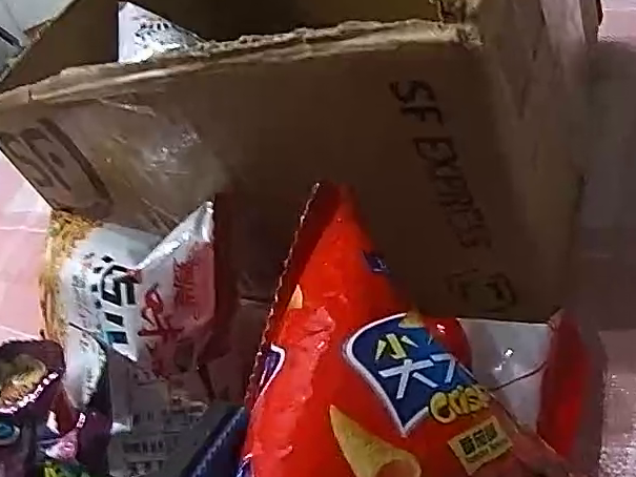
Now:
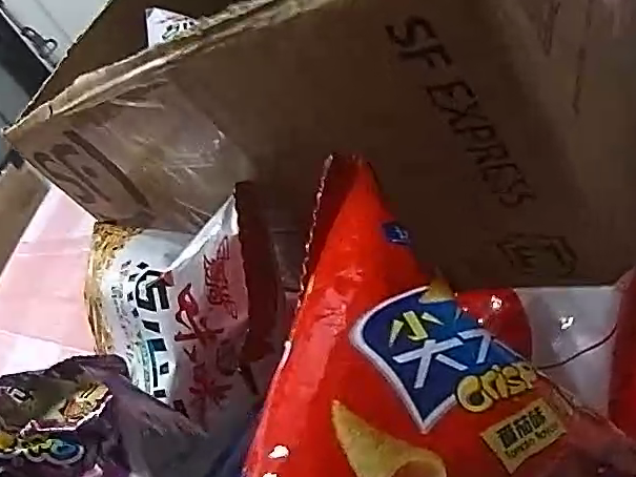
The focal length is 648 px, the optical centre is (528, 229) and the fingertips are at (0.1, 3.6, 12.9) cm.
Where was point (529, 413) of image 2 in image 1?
[485, 427]
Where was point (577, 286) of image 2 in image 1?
[516, 321]
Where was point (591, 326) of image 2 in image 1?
[526, 357]
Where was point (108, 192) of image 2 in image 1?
[70, 180]
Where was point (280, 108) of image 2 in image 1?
[268, 133]
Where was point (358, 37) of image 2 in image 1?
[362, 87]
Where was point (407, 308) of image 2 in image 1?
[389, 330]
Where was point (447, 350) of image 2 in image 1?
[421, 369]
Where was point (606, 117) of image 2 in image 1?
[553, 172]
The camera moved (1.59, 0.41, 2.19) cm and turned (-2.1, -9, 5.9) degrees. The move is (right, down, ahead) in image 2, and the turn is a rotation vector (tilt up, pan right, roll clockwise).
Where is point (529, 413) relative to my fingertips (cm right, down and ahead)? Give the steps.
In image 1: (485, 427)
Lens distortion: small
Corrected for the turn = (485, 427) rotated by (2.1, 9, -5.9) degrees = (606, 400)
Disparity in x = 606 - 529 = 77 px
Pixels from centre = 606 - 528 = 78 px
Depth = (focal length * move right - pixels from centre * move ahead) / disparity = (648 * 1.59 - 78 * 2.19) / 77 = (1030.32 - 170.82) / 77 = 859.5 / 77 = 11.2 cm
Right of the camera = (x - centre x) * depth / focal length = (529 - 528) * 11.2 / 648 = 0.0 cm
Down from the camera = (y - centre y) * depth / focal length = (413 - 229) * 11.2 / 648 = 3.2 cm
Offset = (right, down, depth) - fingertips = (0.0, 3.2, 11.2) - (0.1, 3.6, 12.9) = (-0.1, -0.4, -1.7) cm
Would closing now pinch that exact spot? yes
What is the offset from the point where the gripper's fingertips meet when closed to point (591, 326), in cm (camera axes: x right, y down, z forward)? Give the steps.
In image 1: (526, 357)
Lens distortion: small
Corrected for the turn = (526, 357) rotated by (2.1, 9, -5.9) degrees = (640, 328)
Disparity in x = 640 - 591 = 49 px
Pixels from centre = 640 - 528 = 112 px
Depth = (focal length * move right - pixels from centre * move ahead) / disparity = (648 * 1.59 - 112 * 2.19) / 49 = (1030.32 - 245.28) / 49 = 785.04 / 49 = 16.0 cm
Right of the camera = (x - centre x) * depth / focal length = (591 - 528) * 16.0 / 648 = 1.6 cm
Down from the camera = (y - centre y) * depth / focal length = (326 - 229) * 16.0 / 648 = 2.4 cm
Offset = (right, down, depth) - fingertips = (1.6, 2.4, 16.0) - (0.1, 3.6, 12.9) = (1.5, -1.2, 3.1) cm
Would closing now pinch that exact spot? no
